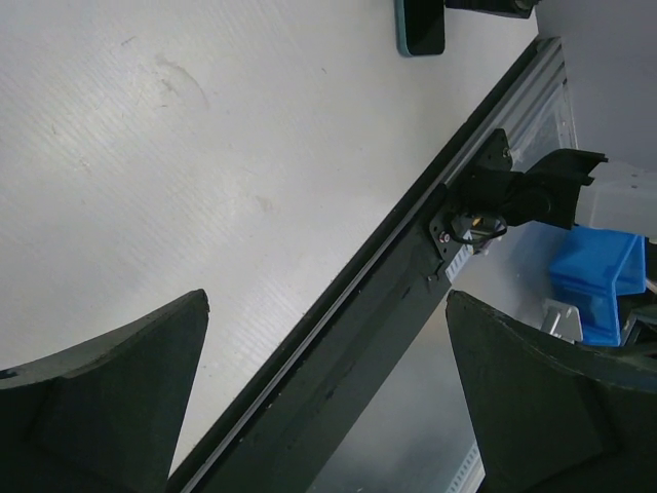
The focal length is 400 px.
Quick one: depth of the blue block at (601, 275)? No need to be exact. 70cm
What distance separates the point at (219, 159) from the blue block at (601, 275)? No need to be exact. 70cm
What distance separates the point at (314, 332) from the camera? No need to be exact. 42cm
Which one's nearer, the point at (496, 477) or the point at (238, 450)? the point at (496, 477)
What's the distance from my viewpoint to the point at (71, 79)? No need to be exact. 24cm
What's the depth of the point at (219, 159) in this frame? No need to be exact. 31cm
